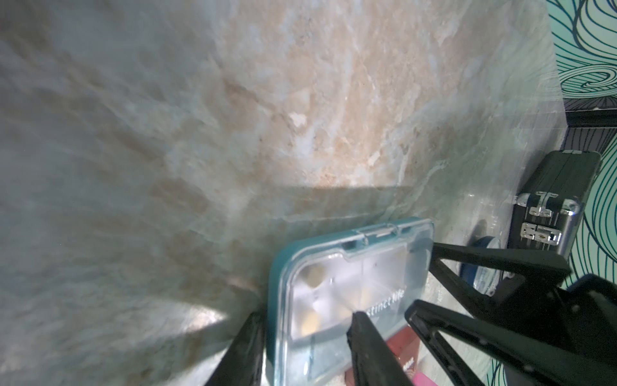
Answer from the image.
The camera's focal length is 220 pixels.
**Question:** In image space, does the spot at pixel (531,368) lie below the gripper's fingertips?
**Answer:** yes

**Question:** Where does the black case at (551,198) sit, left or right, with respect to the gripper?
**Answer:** right

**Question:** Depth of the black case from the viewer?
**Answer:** about 12.2 inches

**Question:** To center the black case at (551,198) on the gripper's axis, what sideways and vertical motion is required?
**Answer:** right: 14.0 inches, down: 2.2 inches

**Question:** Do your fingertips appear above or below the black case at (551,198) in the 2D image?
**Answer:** below

